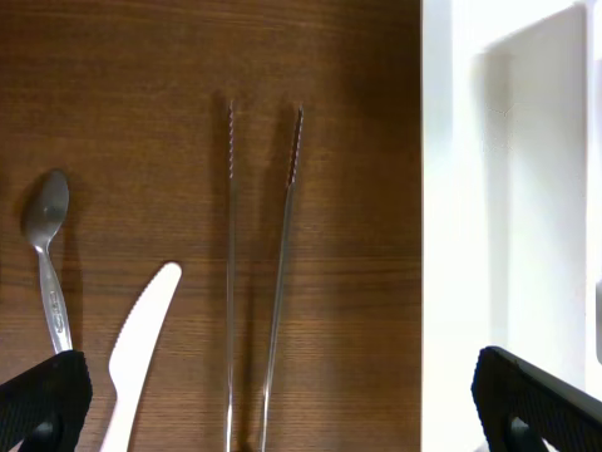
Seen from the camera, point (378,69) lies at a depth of 10.1 in.
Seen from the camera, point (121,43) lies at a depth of 9.3 in.
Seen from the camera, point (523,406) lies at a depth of 3.1 in.
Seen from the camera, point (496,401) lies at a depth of 3.5 in.
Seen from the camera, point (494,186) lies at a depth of 10.3 in.
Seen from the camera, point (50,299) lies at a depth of 9.0 in.
